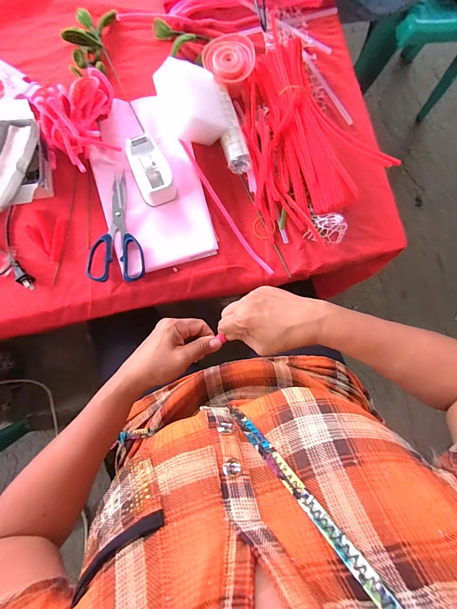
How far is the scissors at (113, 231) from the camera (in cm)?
48.3
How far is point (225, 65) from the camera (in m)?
0.503
